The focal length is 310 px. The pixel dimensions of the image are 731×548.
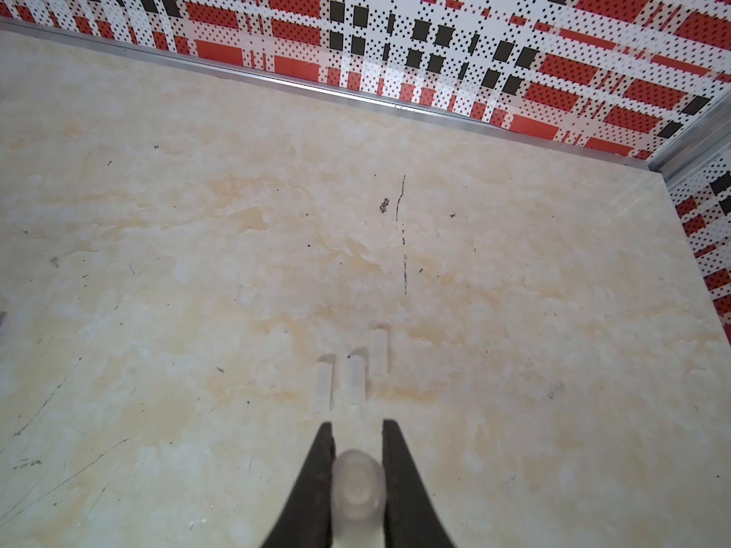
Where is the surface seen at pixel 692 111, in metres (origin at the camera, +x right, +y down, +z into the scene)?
(0.432, -0.201, 0.409)

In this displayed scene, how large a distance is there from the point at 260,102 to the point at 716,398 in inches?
22.72

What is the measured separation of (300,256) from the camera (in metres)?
0.305

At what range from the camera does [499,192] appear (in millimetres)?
380

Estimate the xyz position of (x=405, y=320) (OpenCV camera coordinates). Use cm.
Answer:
(3.7, 4.0, 29.1)

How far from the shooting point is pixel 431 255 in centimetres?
32.7

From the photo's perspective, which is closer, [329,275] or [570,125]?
[329,275]

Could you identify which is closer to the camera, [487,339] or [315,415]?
[315,415]

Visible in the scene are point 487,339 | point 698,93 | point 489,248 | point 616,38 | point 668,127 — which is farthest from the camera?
point 668,127

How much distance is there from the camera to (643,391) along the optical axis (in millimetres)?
293

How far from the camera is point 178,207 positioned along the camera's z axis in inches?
12.22

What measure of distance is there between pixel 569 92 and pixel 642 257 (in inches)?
8.79

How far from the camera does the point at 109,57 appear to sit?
0.391m

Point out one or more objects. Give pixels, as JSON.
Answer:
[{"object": "clear plastic pen cap", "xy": [357, 493]}]

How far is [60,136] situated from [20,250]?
137 millimetres

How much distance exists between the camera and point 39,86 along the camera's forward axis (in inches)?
13.97

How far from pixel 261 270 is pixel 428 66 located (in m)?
0.355

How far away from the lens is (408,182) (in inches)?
14.43
